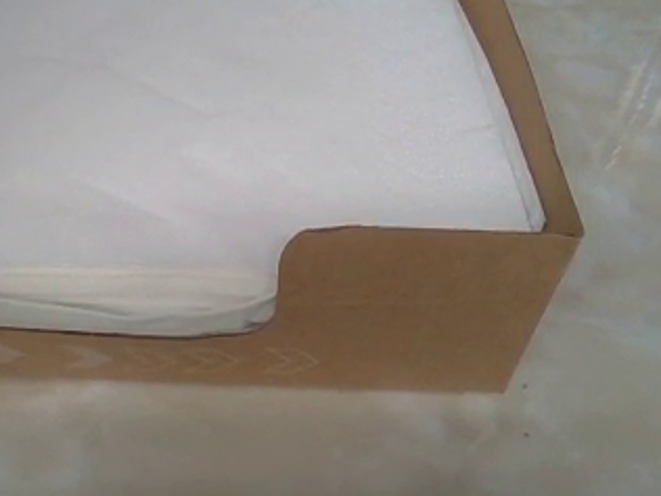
Camera distance of the spot at pixel [279, 7] (millimetres)?
257
Compared with the box at [377, 302], is the spot at pixel [302, 109] closer to the camera?
nope
Quick one: depth of the spot at pixel [611, 262] (millimetres)?
255
From this vantage point, how far off is the spot at pixel [436, 273] (millimetres)?
181
In this picture, how far from the camera is the spot at pixel [103, 392] (millimetres)?
199
